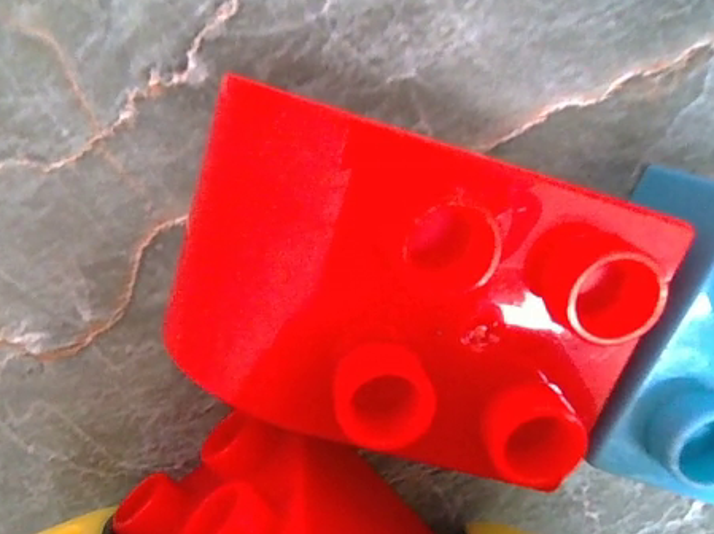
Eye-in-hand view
Query: Looking at a see-through print of this image from the printed side, is the bright red lego brick seen at (390, 290) to the left or right of the small light blue brick seen at (708, 412)?
Result: left
Query: If you extend the line from the bright red lego brick seen at (390, 290) through the small light blue brick seen at (708, 412) beyond the small light blue brick seen at (708, 412), does it keep heading left or right horizontally?
Result: right
Query: If the photo is revealed on screen with a downward wipe, which of the bright red lego brick seen at (390, 290) or the small light blue brick seen at (708, 412) shows up first?
Result: the bright red lego brick
